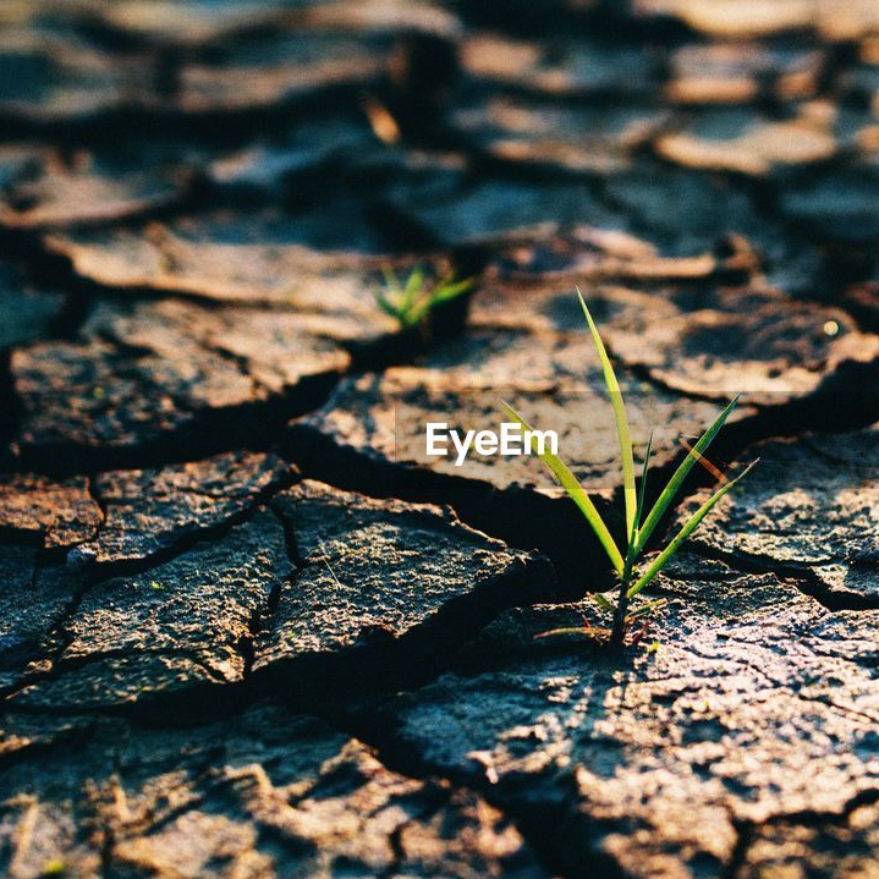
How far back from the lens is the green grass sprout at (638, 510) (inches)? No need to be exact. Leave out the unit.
12
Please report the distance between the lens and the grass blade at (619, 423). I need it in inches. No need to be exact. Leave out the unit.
11
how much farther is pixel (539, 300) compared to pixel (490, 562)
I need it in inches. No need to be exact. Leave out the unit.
4
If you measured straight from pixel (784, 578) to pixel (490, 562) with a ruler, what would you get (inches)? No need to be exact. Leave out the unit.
3
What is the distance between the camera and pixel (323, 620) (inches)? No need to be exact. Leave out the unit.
11
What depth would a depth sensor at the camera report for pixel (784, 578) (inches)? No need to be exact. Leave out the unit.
12
